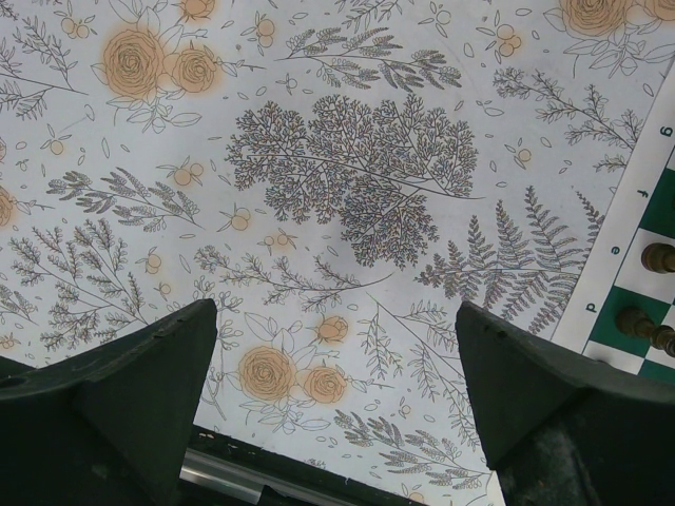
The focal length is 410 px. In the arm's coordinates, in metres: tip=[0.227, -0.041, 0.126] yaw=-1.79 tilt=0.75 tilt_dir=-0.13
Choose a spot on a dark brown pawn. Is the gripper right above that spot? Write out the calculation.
Dark brown pawn: at (657, 255)
Going straight down, the gripper lands at: (350, 265)
Error right in the picture: about 0.181 m
Error up in the picture: about 0.013 m
Picture right, in the arm's axes = (cos(yaw), sin(yaw)) = (cos(-1.79), sin(-1.79)) = (-0.217, -0.976)
Picture up, in the arm's axes = (-sin(yaw), cos(yaw)) = (0.976, -0.217)
Move = error right * picture right + error up * picture up = 0.181 * (-0.217, -0.976) + 0.013 * (0.976, -0.217) = (-0.027, -0.179) m
Goal = tip + move = (0.227, -0.041) + (-0.027, -0.179) = (0.200, -0.220) m
Distance to move = sqrt((-0.027)^2 + (-0.179)^2) = 0.181 m
Lined up (within 0.02 m)? 0.181 >= 0.02, so no
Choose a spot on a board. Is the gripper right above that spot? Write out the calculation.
Board: at (615, 281)
Going straight down, the gripper lands at: (350, 265)
Error right in the picture: about 0.163 m
Error up in the picture: about -0.006 m
Picture right, in the arm's axes = (cos(yaw), sin(yaw)) = (cos(-1.79), sin(-1.79)) = (-0.217, -0.976)
Picture up, in the arm's axes = (-sin(yaw), cos(yaw)) = (0.976, -0.217)
Move = error right * picture right + error up * picture up = 0.163 * (-0.217, -0.976) + (-0.006) * (0.976, -0.217) = (-0.041, -0.158) m
Goal = tip + move = (0.227, -0.041) + (-0.041, -0.158) = (0.186, -0.199) m
Distance to move = sqrt((-0.041)^2 + (-0.158)^2) = 0.163 m
Lined up (within 0.02 m)? 0.163 >= 0.02, so no
